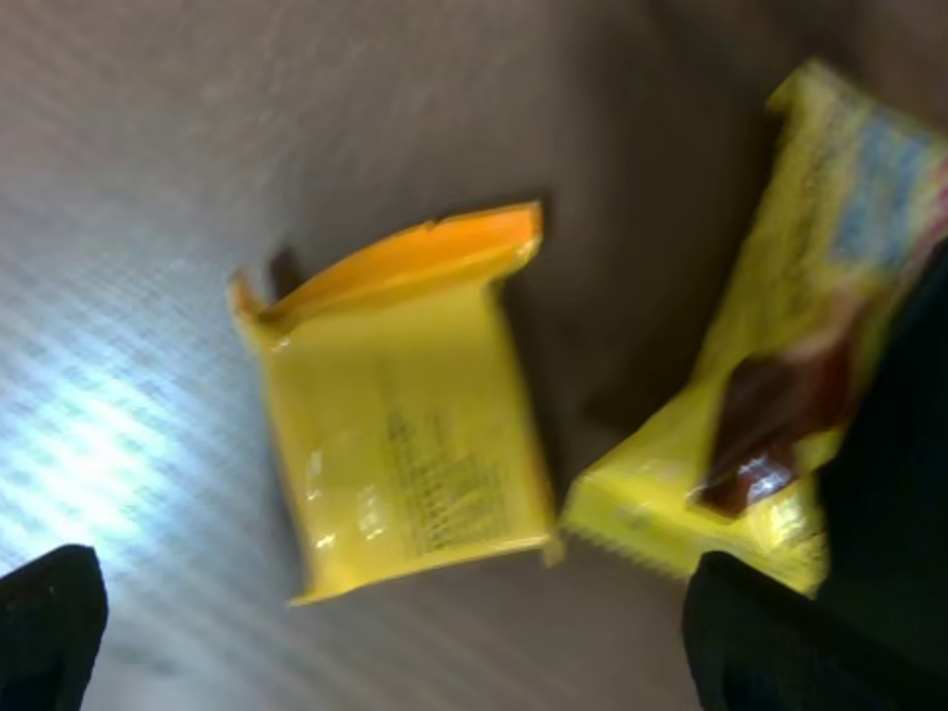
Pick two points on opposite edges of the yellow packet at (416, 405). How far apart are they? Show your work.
Actual size ≈ 6.5 cm
Opposite edges: (382, 242), (449, 563)
Size in pixels = sqrt((449 - 382)^2 + (563 - 242)^2) = 328 px
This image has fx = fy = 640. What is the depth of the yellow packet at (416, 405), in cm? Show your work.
Distance = focal length * actual size / size in pixels = 640 * 6.5 / 328 = 12.7 cm
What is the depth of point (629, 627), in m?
0.157
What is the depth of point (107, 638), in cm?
15.0
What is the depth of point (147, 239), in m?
0.138
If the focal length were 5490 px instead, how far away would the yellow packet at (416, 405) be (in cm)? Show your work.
Distance = focal length * actual size / size in pixels = 5490 * 6.5 / 328 = 108.8 cm
